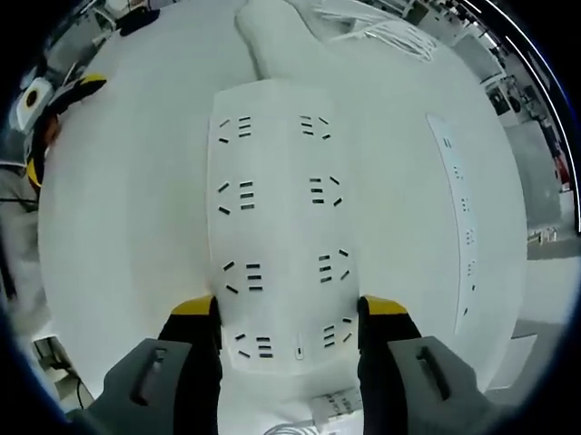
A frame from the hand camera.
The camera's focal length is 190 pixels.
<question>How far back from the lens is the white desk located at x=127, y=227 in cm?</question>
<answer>11.7 cm</answer>
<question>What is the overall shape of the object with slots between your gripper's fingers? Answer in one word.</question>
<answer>Rectangular</answer>
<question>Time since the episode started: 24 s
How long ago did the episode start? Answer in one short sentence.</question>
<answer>The episode started 24 s ago.</answer>
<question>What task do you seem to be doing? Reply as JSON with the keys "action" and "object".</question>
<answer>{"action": "gripping", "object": "power strip"}</answer>
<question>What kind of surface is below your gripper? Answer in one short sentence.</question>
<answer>It is a smooth white tabletop.</answer>
